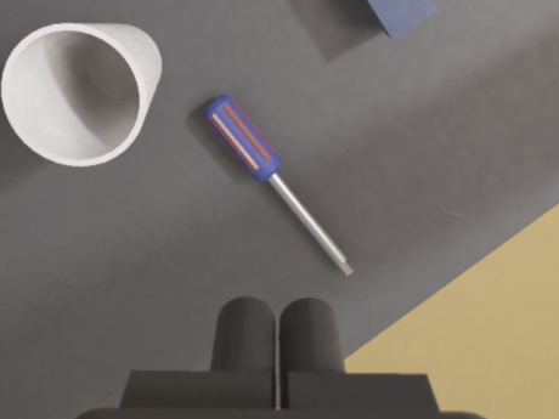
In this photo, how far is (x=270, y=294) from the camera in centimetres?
49.9

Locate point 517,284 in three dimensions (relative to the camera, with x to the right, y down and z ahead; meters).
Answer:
(0.445, 0.141, 1.377)

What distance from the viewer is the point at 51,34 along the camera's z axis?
1.146 ft

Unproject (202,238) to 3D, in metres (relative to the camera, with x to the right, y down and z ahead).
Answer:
(-0.051, 0.019, 0.486)

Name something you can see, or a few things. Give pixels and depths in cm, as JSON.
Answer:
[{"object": "cup", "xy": [80, 90], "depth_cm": 42.9}, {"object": "screwdriver", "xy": [266, 169], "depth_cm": 44.7}]

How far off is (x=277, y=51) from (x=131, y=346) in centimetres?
22.7

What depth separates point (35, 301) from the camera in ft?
1.65

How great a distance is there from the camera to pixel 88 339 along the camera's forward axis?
51.2cm

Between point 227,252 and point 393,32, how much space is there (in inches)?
7.18

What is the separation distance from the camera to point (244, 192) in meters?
0.47

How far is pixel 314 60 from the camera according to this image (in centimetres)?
44.5

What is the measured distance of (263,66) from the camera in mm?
447

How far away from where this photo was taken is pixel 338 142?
46.3 centimetres
